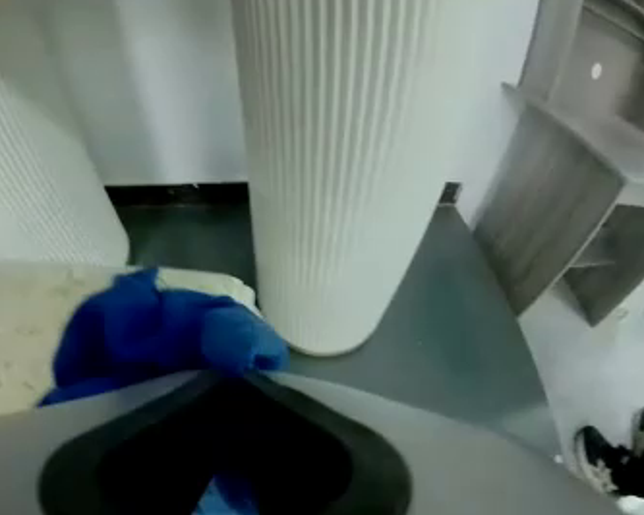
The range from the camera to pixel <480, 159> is 89.1 centimetres.
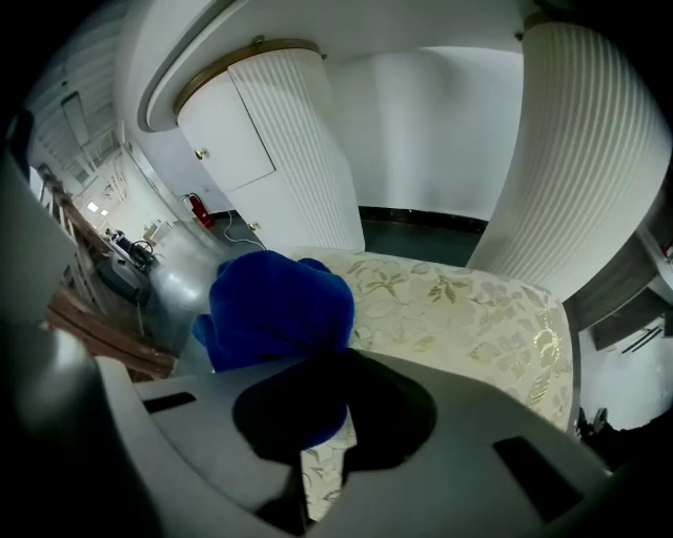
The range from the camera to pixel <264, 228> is 42.5 centimetres.
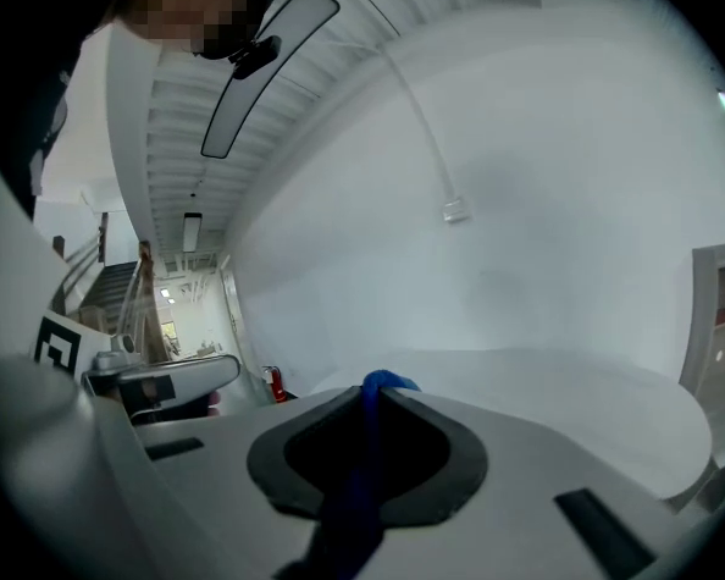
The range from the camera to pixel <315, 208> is 115.9 centimetres.
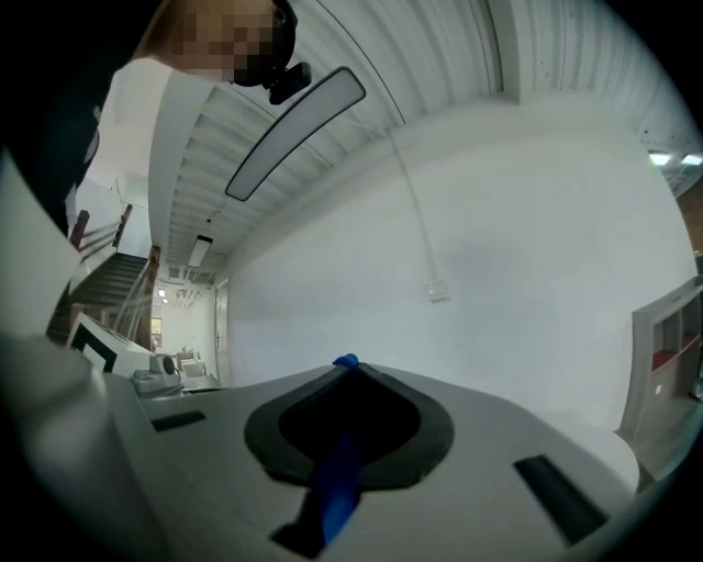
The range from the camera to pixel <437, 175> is 77.3 centimetres.
